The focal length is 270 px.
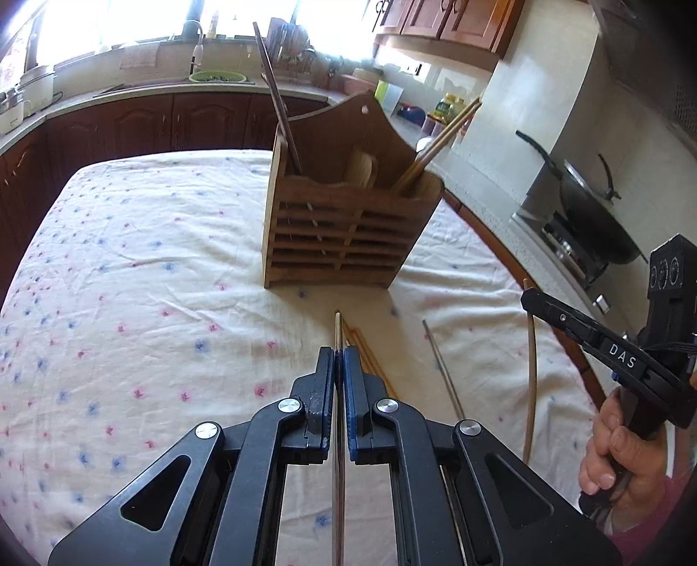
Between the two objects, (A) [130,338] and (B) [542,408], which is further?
(B) [542,408]

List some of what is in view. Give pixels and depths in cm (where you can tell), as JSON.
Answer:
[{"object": "thin metal chopstick", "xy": [338, 327]}, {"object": "wooden slatted utensil holder", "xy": [344, 226], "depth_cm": 22.4}, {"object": "stove", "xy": [568, 249]}]

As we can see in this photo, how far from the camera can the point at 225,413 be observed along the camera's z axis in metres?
0.17

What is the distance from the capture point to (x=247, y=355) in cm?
20.2

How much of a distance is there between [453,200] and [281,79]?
129.5 cm

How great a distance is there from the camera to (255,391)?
0.18 metres

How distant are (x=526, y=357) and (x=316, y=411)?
0.35m

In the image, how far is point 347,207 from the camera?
0.686ft

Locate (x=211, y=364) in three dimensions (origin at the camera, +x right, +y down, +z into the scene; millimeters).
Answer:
(-95, 61, 187)

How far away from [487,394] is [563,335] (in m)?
0.27

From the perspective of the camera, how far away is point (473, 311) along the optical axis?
0.32m

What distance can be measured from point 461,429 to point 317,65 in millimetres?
1750

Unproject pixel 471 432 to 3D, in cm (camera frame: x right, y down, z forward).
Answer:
(3.7, 4.0, 5.9)

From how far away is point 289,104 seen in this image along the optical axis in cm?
101.9

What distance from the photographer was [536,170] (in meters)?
0.59

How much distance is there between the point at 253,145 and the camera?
1.12 meters

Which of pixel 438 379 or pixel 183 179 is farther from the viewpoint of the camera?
pixel 183 179

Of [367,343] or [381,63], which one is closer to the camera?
[367,343]
